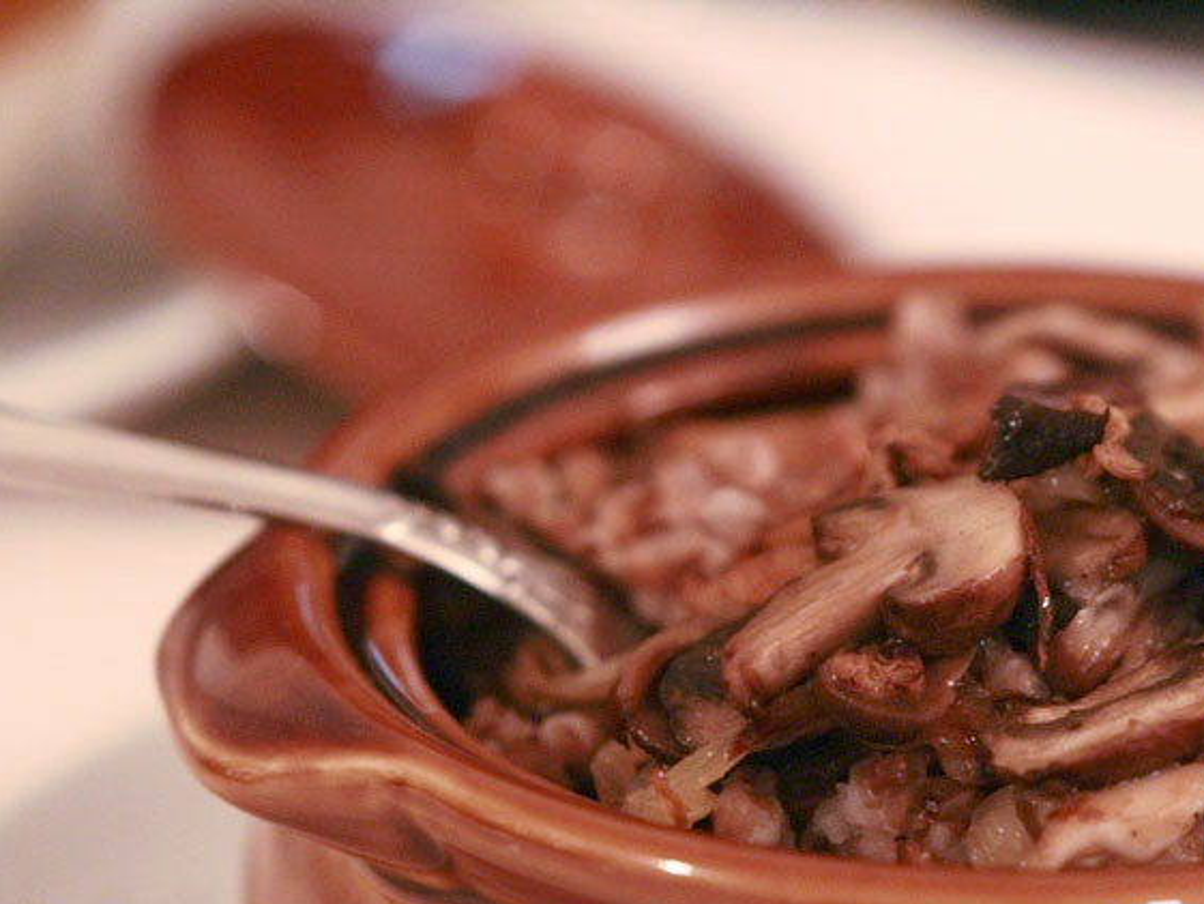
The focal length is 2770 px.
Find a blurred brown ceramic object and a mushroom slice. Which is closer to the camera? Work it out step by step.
Blurred brown ceramic object: pixel (441, 196), depth ≈ 45.9 cm
Mushroom slice: pixel (889, 580), depth ≈ 21.3 cm
Depths: 21.3 < 45.9
Closer: mushroom slice
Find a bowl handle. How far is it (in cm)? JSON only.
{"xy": [303, 709], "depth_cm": 21.6}
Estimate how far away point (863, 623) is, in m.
0.21
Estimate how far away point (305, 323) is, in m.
0.39
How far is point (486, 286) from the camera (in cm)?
43.7
